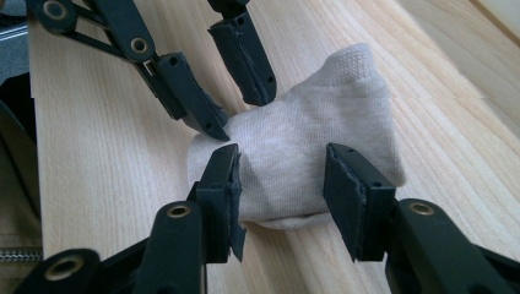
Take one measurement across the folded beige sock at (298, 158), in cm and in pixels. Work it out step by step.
Real span ≈ 5.6 cm
Endpoints: (271, 102), (329, 220)
Apparent span = √((329 − 271)² + (220 − 102)²) = 131 px
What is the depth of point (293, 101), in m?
0.110
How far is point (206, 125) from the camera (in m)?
0.109
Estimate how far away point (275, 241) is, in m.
0.119
